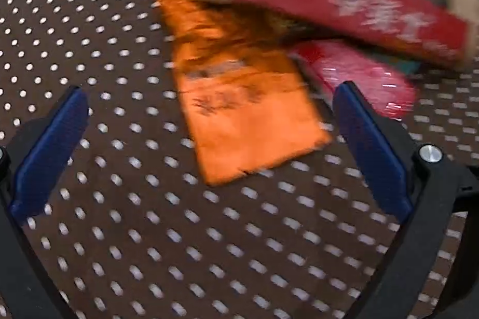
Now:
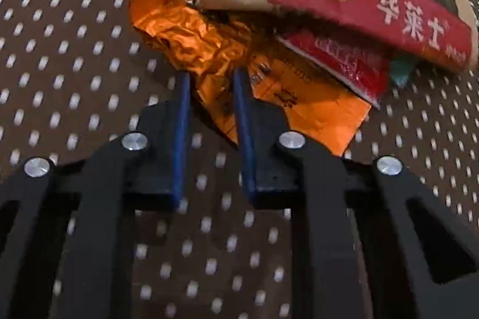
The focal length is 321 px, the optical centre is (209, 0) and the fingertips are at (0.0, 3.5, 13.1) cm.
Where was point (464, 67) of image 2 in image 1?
[460, 60]
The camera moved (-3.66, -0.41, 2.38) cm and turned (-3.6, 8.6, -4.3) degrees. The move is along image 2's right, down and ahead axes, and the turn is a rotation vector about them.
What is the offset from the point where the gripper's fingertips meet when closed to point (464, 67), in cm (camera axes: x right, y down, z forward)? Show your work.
In image 1: (460, 60)
Lens distortion: too large to triangulate
Estimated depth ≈ 14.4 cm
Right of the camera ≈ 15.4 cm
Down from the camera ≈ 4.0 cm
Offset = (right, down, depth) - fingertips = (15.4, 4.0, 14.4) - (0.0, 3.5, 13.1) = (15.4, 0.5, 1.3) cm
Would the fingertips close on that exact spot? no
